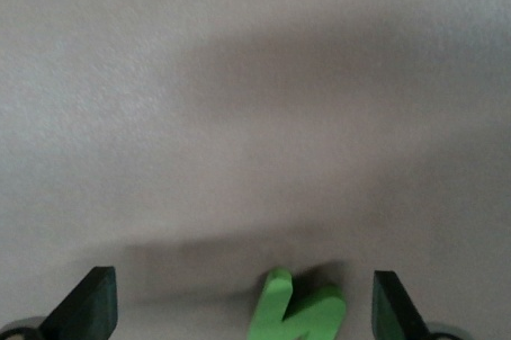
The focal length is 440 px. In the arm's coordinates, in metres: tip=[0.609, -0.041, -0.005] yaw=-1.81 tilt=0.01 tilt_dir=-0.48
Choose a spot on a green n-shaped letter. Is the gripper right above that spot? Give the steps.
Green n-shaped letter: pixel (312, 319)
Spot straight below the gripper: (245, 290)
Offset right in the image ≈ 0.025 m
Offset up in the image ≈ -0.008 m
Image right, in the arm's axes = (cos(yaw), sin(yaw)) = (cos(-1.81), sin(-1.81)) = (-0.237, -0.972)
Image up, in the arm's axes = (-sin(yaw), cos(yaw)) = (0.972, -0.237)
Move = offset right · image right + offset up · image up = 0.025 · (-0.237, -0.972) + (-0.008) · (0.972, -0.237) = (-0.014, -0.022) m
Target = tip + move = (0.609, -0.041) + (-0.014, -0.022) = (0.595, -0.063) m
Length of the move = √((-0.014)² + (-0.022)²) = 0.026 m
Lined up (within 0.02 m)? 0.026 ≥ 0.02, so no
